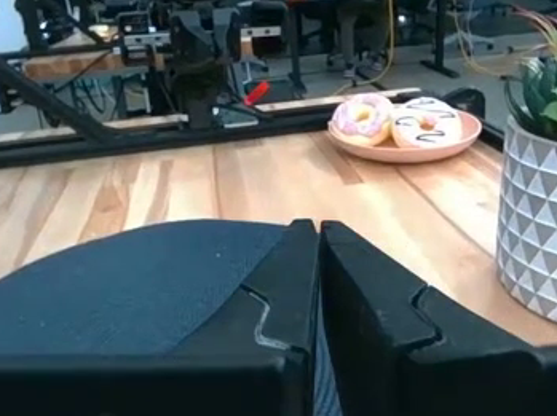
Robot gripper fingers open to 11 centimetres: is the pink donut too wide to fit between them? (Y/N)
N
For the pink donut @ [363, 115] to reach the location of the pink plate @ [387, 153], what distances along the camera's left/right, up/down and forward/back are needed?
1.8 centimetres right, then 5.1 centimetres down, then 6.3 centimetres back
